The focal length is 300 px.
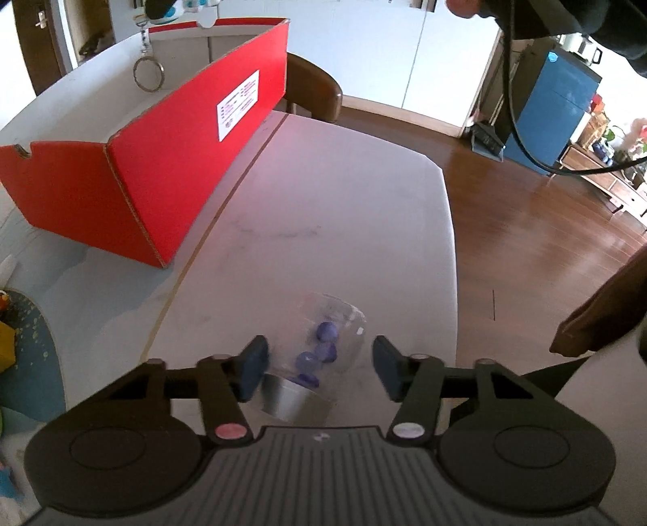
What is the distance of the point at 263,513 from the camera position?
3.7 cm

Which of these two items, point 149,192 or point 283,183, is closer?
point 149,192

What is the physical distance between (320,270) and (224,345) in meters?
0.08

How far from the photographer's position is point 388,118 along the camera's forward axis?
173.7cm

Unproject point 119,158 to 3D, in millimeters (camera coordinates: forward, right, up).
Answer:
(117, -96, 54)

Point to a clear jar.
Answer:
[319,356]

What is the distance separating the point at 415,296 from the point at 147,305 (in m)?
0.18

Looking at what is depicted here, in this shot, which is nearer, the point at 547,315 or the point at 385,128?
the point at 547,315

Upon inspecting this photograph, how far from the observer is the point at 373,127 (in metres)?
1.65

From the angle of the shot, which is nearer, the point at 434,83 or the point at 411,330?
the point at 411,330

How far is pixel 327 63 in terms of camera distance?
58.36 inches

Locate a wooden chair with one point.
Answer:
(319,89)

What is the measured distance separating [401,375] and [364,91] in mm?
1909

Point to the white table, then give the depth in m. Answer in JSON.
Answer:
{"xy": [332, 194], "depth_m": 0.244}

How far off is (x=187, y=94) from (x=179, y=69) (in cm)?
24.9

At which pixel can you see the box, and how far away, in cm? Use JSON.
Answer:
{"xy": [134, 182], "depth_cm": 13.4}

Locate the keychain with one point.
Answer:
(174,10)

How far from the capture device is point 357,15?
3.908ft

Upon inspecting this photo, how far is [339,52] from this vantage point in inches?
55.59

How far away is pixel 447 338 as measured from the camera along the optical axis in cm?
18.4

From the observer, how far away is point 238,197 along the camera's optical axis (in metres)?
0.23

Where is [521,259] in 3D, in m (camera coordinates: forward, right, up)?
(1.221, 0.990, 0.052)
